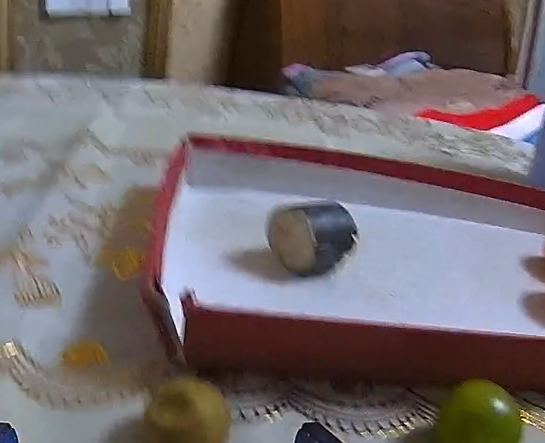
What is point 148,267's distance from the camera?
0.720ft

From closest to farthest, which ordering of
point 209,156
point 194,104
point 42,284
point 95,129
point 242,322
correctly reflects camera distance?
1. point 242,322
2. point 42,284
3. point 209,156
4. point 95,129
5. point 194,104

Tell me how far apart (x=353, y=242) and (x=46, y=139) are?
269mm

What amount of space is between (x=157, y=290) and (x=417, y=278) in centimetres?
17.0

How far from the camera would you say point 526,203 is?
0.424 metres

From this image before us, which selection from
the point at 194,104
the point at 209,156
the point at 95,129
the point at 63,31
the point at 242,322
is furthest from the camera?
the point at 63,31

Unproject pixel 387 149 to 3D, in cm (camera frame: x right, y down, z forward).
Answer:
(11.3, -7.1, 56.7)

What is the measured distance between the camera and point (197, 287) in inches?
10.80

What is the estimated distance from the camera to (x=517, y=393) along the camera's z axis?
245 millimetres

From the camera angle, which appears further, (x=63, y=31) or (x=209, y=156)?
(x=63, y=31)

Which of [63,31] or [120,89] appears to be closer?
[120,89]

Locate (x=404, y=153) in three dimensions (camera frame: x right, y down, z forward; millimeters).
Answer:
(130, -68, 569)

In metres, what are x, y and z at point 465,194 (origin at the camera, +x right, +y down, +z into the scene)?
(0.141, -0.022, 0.414)

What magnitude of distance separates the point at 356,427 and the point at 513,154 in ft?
1.812

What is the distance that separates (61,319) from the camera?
9.20 inches

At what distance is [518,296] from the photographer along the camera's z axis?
329mm

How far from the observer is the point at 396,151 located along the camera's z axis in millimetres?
571

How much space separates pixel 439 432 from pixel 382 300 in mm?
107

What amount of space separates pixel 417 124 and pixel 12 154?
1.568 ft

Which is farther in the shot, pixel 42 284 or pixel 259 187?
pixel 259 187

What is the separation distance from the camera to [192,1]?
1.198 m

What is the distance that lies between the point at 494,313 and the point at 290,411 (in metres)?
0.151

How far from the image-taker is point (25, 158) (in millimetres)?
398
